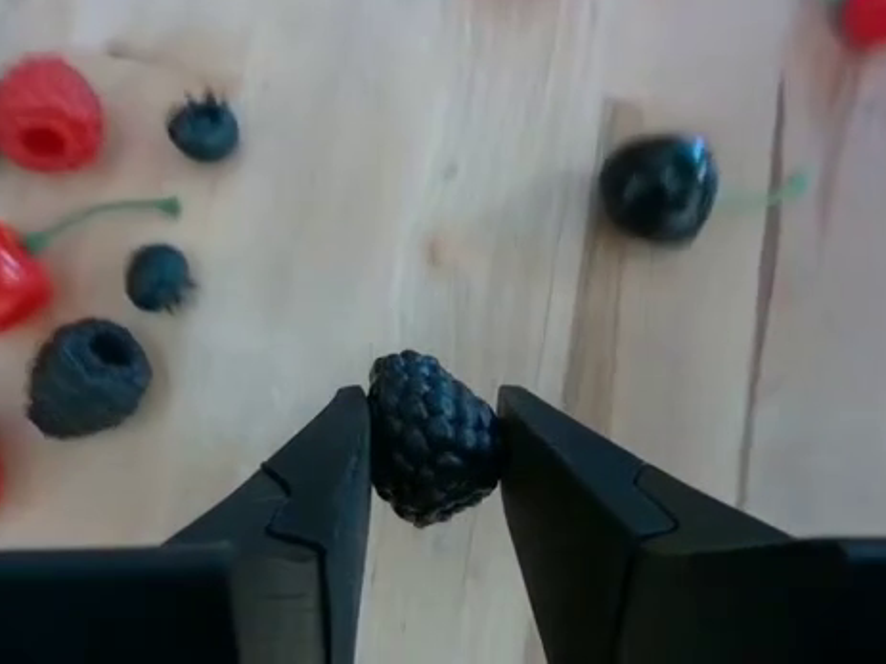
If this shot were displayed unmirrored, unlike a selfie preview, is the dark cherry at pixel (661,173) on the right or left of the blackberry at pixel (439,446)?
right
Asked to hand over the left-hand one of the two as seen in the picture, which would you give, the dark cherry at pixel (661,173) or the blackberry?
the blackberry
Suppose the gripper picks items starting from the bottom of the frame and working up. Which of the dark cherry at pixel (661,173) or the blackberry does it pick first?
the blackberry
A caption banner slides in from one edge of the photo. From which edge, top or bottom, must it come to cover the dark cherry at pixel (661,173) before the blackberry?
top
